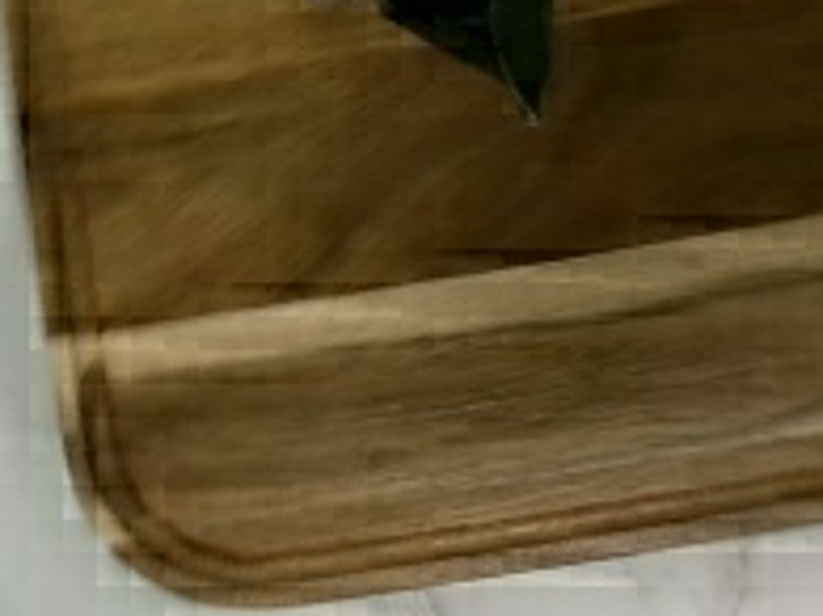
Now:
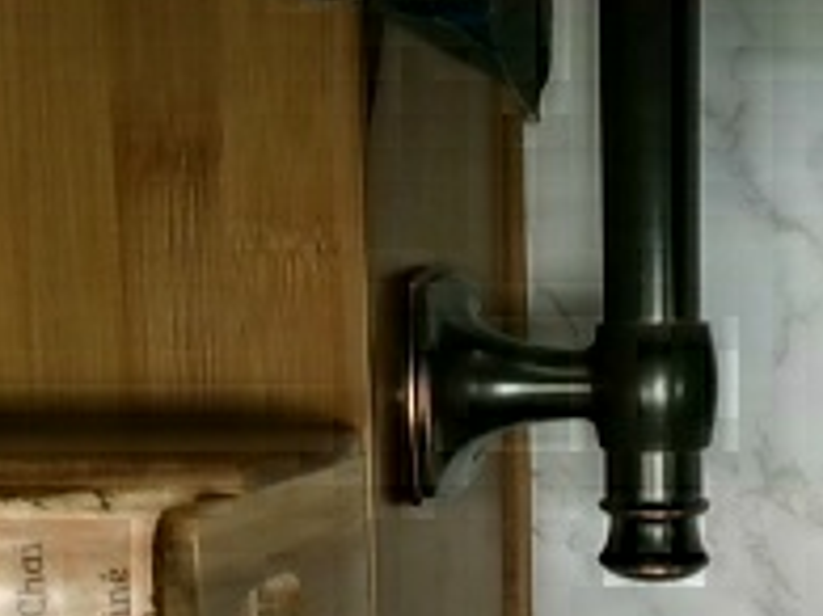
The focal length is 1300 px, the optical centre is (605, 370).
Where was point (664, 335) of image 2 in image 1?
out of view
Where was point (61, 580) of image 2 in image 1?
out of view
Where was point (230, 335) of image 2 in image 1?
out of view
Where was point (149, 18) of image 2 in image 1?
out of view
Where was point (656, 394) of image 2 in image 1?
out of view
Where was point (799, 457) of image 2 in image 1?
out of view
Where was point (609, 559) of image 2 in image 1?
out of view
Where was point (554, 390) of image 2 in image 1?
out of view
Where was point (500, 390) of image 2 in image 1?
out of view
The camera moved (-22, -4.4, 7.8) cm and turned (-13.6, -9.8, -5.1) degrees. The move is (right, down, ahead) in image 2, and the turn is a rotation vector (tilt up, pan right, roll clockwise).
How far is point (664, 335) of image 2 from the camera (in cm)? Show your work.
Same point in image 1: out of view, so can't triangulate
Depth by eye ≈ 27.3 cm
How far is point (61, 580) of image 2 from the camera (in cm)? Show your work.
Same point in image 1: out of view, so can't triangulate
Depth by eye ≈ 20.3 cm
